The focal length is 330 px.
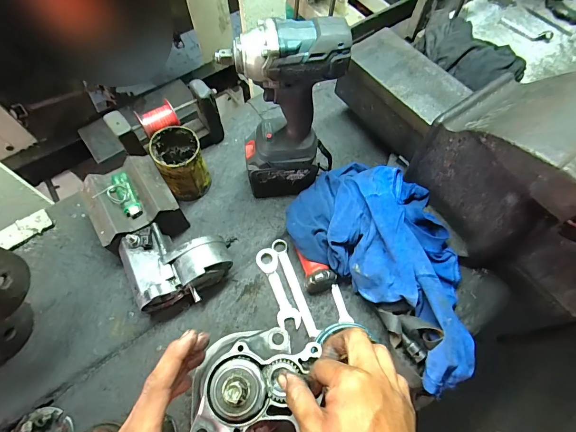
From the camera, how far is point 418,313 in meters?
0.495

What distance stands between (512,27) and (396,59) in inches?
17.36

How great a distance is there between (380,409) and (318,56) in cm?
33.6

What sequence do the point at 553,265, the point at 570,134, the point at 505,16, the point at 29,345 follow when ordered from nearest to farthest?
the point at 570,134, the point at 553,265, the point at 29,345, the point at 505,16

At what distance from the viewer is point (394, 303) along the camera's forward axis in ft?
1.577

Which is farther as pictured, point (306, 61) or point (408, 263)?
point (408, 263)

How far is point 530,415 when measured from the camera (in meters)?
1.189

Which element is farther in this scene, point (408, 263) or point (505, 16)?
point (505, 16)

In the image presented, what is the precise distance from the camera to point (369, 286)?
1.575 ft

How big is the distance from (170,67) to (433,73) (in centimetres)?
104.3

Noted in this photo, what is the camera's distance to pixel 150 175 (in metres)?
0.519

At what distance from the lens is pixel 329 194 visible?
0.528 m

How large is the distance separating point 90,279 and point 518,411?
144.5 centimetres

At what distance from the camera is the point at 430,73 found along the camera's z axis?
524 millimetres

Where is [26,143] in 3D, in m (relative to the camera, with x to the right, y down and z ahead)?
(-0.719, -0.199, 0.911)

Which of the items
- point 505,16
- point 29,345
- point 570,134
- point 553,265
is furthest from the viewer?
point 505,16

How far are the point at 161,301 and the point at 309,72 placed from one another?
1.256 feet

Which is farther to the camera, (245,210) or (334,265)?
(245,210)

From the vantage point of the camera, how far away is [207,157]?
24.94 inches

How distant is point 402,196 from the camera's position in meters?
0.543

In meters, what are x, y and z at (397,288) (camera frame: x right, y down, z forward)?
(0.153, 0.100, 0.461)

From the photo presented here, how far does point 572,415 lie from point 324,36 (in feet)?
5.197

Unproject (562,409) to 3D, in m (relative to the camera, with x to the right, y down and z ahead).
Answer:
(0.990, 0.699, 1.195)
